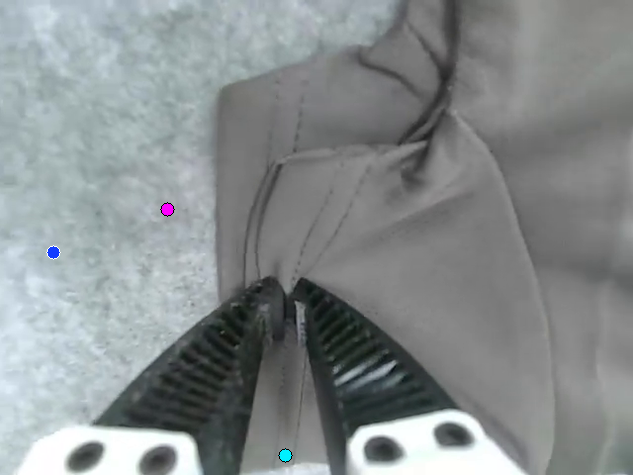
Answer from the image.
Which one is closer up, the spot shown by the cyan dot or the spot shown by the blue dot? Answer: The spot shown by the blue dot
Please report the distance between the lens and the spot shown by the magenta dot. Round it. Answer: Roughly 12 cm
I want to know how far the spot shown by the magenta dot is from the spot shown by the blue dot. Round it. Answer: Roughly 4 cm
